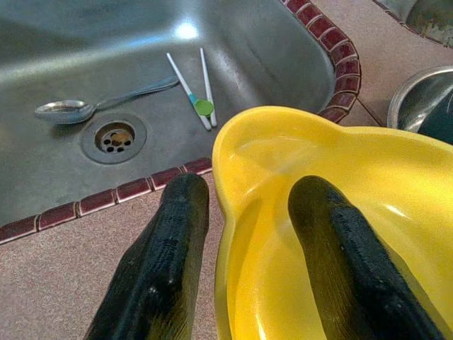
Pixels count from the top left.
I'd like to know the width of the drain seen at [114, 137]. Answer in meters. 0.081
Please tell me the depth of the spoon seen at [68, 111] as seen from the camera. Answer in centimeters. 36.0
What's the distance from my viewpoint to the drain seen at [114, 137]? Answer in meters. 0.369
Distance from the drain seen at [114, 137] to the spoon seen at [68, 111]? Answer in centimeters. 6.5
